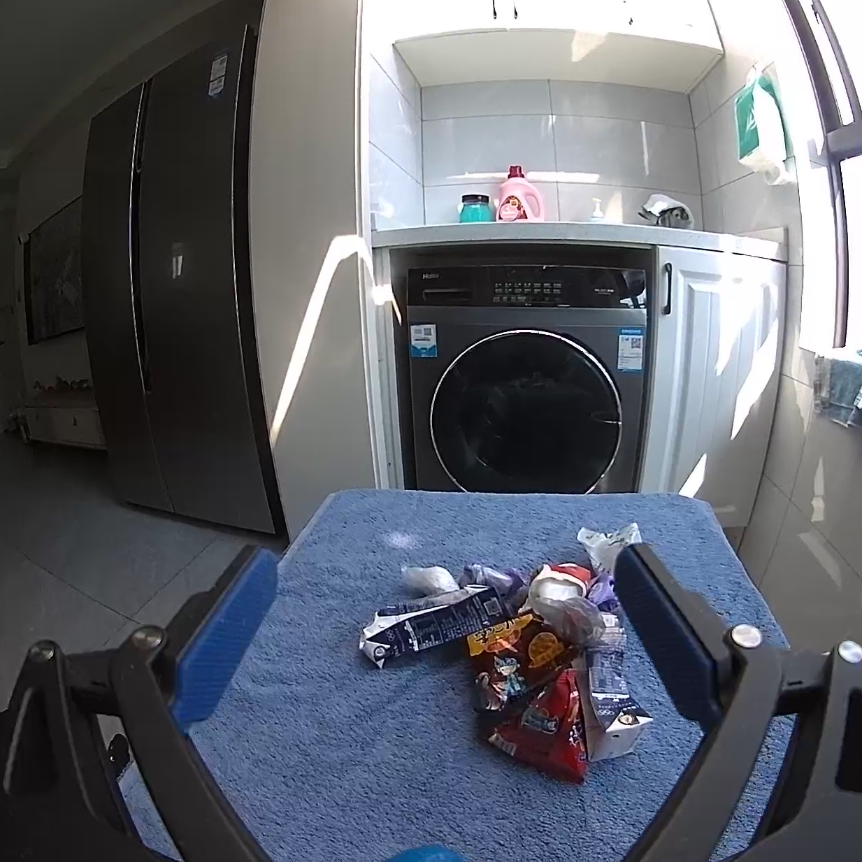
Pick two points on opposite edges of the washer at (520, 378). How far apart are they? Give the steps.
Physical size: about 59.7 cm
Edges: (409, 377), (646, 380)
Size in the image = sqrt((646 - 409)^2 + (380 - 377)^2) = 237 px
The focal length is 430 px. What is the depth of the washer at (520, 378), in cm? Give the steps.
Depth = focal length * physical size / size in the image = 430 * 59.7 / 237 = 108.3 cm
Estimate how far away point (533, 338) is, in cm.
97.6
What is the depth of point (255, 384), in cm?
116.4
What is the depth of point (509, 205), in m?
1.387
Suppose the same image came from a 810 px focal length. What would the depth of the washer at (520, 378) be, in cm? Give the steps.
Depth = focal length * physical size / size in the image = 810 * 59.7 / 237 = 204.0 cm
